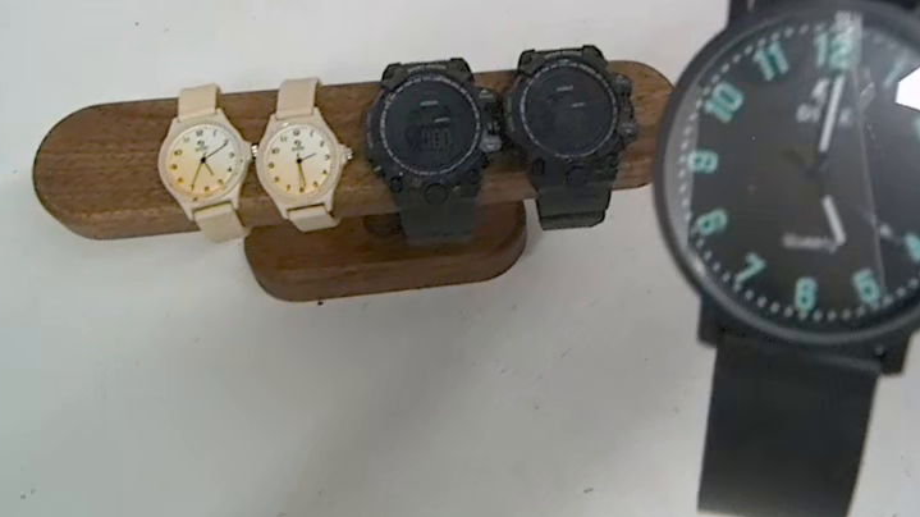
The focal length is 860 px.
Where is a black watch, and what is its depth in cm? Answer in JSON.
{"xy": [433, 140], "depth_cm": 32.9}
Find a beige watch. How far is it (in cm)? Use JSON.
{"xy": [305, 156], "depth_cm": 32.9}
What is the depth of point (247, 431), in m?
0.36
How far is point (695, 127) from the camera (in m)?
0.10
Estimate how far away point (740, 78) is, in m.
0.10
